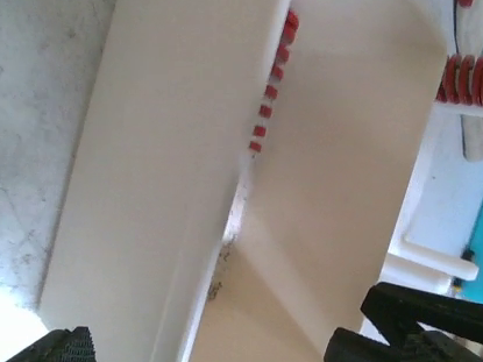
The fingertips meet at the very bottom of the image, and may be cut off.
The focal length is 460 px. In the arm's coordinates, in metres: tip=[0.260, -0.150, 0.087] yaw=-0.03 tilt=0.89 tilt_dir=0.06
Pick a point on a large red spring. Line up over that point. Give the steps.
Large red spring: pixel (468, 75)
Spot straight below the gripper: (123, 283)
Offset right in the image ≈ 0.229 m
Offset up in the image ≈ 0.034 m
Image right, in the arm's axes = (cos(yaw), sin(yaw)) = (cos(-0.03), sin(-0.03)) = (1.000, -0.030)
Image up, in the arm's axes = (-sin(yaw), cos(yaw)) = (0.030, 1.000)
Move = offset right × image right + offset up × image up = 0.229 × (1.000, -0.030) + 0.034 × (0.030, 1.000) = (0.230, 0.027) m
Goal = tip + move = (0.260, -0.150) + (0.230, 0.027) = (0.490, -0.123) m
Length of the move = √(0.230² + 0.027²) = 0.232 m
Already lined up (within 0.02 m)? 0.232 ≥ 0.02, so no
